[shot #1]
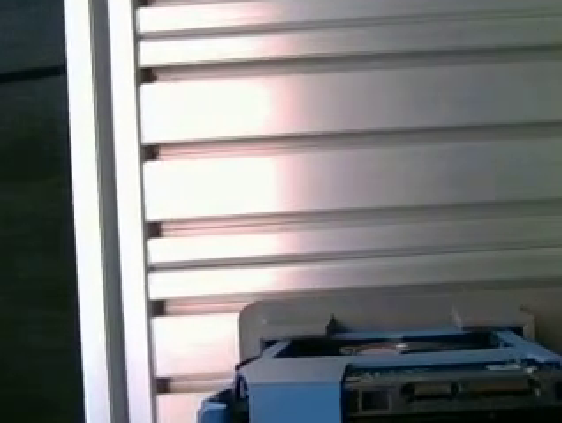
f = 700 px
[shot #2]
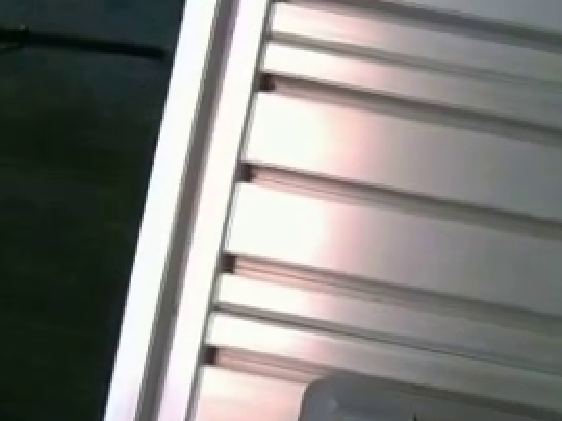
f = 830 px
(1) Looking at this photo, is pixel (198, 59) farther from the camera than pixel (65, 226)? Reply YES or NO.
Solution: NO.
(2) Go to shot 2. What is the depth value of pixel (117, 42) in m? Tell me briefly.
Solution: The depth of pixel (117, 42) is 1.262 m.
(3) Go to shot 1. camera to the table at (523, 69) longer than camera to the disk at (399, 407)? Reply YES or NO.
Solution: YES.
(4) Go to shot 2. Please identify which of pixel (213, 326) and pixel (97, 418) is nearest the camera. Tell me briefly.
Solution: Of pixel (213, 326) and pixel (97, 418), nearest the camera position is pixel (213, 326).
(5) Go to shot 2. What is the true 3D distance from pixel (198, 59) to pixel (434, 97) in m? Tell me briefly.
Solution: Straight-line distance, pixel (198, 59) to pixel (434, 97): 0.102 m.
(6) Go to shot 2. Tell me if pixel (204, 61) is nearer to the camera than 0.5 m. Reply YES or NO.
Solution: YES.
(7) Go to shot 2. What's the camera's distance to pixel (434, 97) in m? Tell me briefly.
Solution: From the lens, pixel (434, 97) is about 0.357 m away.
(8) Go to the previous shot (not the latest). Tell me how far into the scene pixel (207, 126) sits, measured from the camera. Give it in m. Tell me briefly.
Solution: The camera is separated from pixel (207, 126) by 0.369 m.
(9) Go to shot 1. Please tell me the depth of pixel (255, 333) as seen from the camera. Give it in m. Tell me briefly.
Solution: Pixel (255, 333) has a depth from the camera of 0.352 m.
